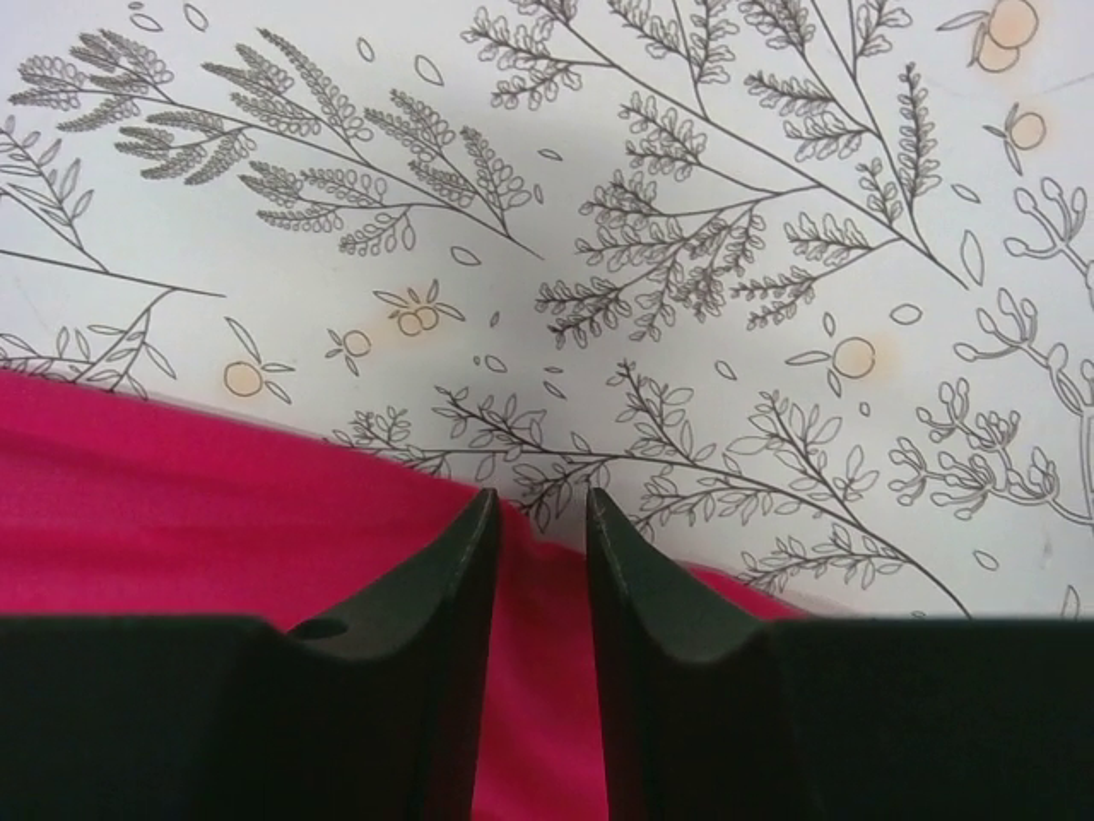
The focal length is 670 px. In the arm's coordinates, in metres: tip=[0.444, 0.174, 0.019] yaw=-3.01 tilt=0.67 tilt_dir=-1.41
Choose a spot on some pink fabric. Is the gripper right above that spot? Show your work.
Pink fabric: pixel (142, 508)
Spot straight below the gripper: (542, 497)
Error right in the picture ≈ -0.094 m
Error up in the picture ≈ -0.003 m
Picture right, in the arm's axes = (cos(yaw), sin(yaw)) = (cos(-3.01), sin(-3.01)) = (-0.991, -0.131)
Picture up, in the arm's axes = (-sin(yaw), cos(yaw)) = (0.131, -0.991)
Move = error right · picture right + error up · picture up = -0.094 · (-0.991, -0.131) + (-0.003) · (0.131, -0.991) = (0.093, 0.015) m
New position = tip + move = (0.444, 0.174) + (0.093, 0.015) = (0.537, 0.189) m
Length of the move = √(0.093² + 0.015²) = 0.094 m
Lined up (within 0.02 m)? 0.094 ≥ 0.02, so no
